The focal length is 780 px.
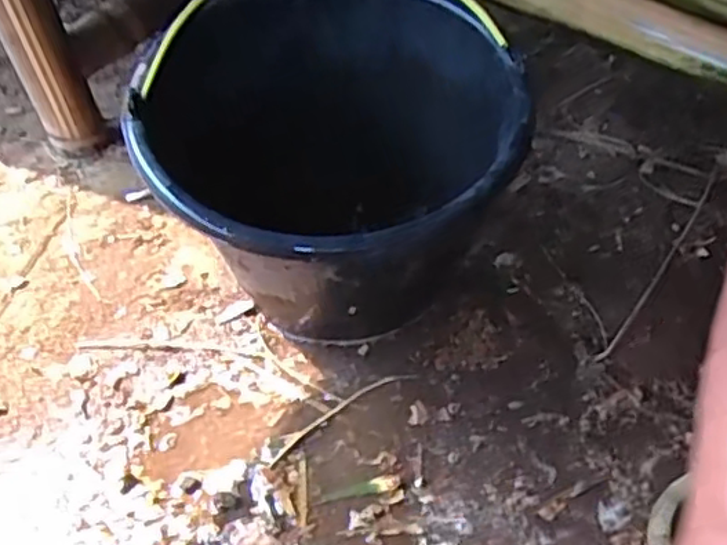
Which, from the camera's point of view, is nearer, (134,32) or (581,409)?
(581,409)

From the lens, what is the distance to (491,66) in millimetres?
610

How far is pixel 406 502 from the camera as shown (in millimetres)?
549

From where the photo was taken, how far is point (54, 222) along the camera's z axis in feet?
2.561

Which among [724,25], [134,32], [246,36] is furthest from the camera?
[134,32]

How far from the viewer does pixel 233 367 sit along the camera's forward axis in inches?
25.46

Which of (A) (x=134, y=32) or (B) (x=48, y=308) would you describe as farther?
(A) (x=134, y=32)

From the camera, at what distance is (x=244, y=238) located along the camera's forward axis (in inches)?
19.59

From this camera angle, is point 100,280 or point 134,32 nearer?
point 100,280

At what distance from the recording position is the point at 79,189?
813mm

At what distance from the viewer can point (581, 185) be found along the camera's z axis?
776mm

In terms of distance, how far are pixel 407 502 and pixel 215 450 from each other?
0.154 metres

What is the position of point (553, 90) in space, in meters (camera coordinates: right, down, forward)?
(0.218, -0.205, 0.897)

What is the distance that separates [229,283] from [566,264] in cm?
30.0

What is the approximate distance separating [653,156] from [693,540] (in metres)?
0.528

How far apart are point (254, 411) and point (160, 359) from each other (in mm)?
97

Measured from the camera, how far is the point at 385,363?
2.105 ft

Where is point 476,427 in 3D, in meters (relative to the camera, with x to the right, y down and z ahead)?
(0.087, 0.119, 0.588)

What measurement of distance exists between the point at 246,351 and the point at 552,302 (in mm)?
265

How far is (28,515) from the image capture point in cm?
56.6

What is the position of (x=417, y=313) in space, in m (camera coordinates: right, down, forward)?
(0.047, 0.037, 0.667)

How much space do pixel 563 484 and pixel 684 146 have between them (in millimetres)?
430

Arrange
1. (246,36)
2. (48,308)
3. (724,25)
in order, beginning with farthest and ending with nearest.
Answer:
(48,308) > (246,36) > (724,25)
